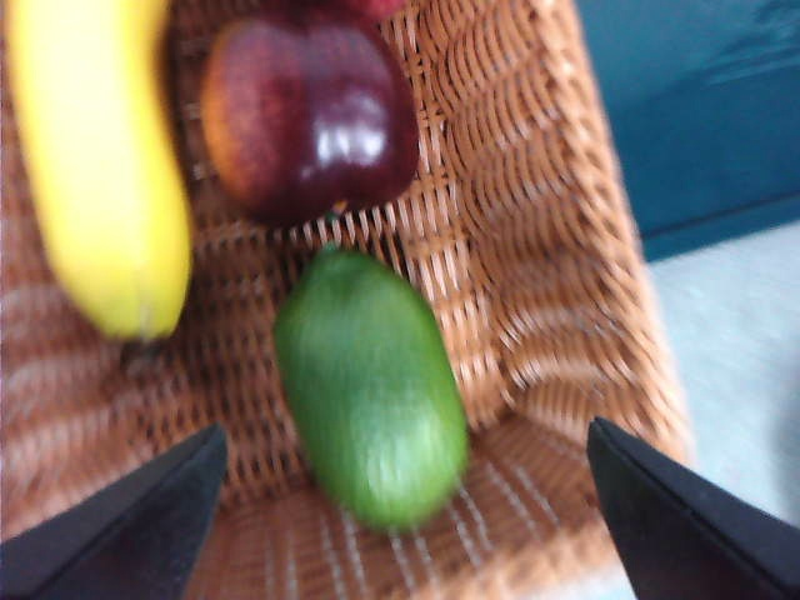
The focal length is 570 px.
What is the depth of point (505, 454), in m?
0.198
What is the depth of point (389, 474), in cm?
15.5
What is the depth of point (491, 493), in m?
0.183
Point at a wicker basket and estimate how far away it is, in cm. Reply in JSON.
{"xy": [525, 225], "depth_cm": 19.1}
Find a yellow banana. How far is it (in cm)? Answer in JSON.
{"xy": [94, 163], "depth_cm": 16.2}
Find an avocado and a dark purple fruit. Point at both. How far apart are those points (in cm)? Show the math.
Avocado: pixel (371, 386), depth ≈ 15.5 cm
Dark purple fruit: pixel (313, 119), depth ≈ 15.5 cm
Offset across the image ≈ 7.5 cm
Depth offset = 15.5 - 15.5 = 0.0 cm
Distance = √(offset across the image² + depth offset²) = √(7.5² + 0.0²) = 7.5 cm
